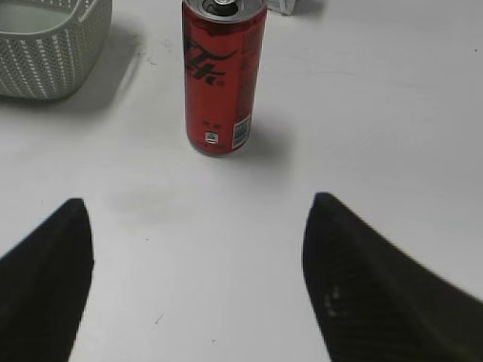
wrist-cam end effector alignment to the can @ [225, 1]	Right by 0.019 m and up by 0.030 m
gripper approach distance the can @ [225, 1]	0.200 m
